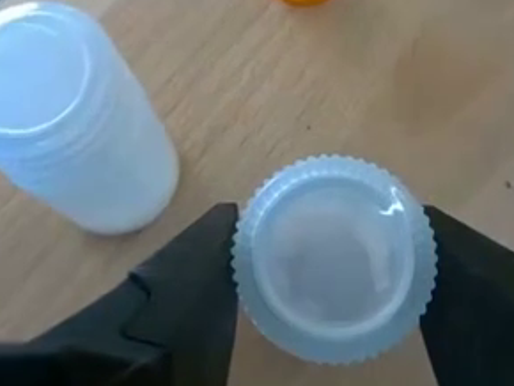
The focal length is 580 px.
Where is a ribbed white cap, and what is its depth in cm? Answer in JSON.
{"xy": [241, 261], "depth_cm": 8.5}
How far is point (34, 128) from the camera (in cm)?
9.7
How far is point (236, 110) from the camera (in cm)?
16.3
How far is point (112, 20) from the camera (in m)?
0.176
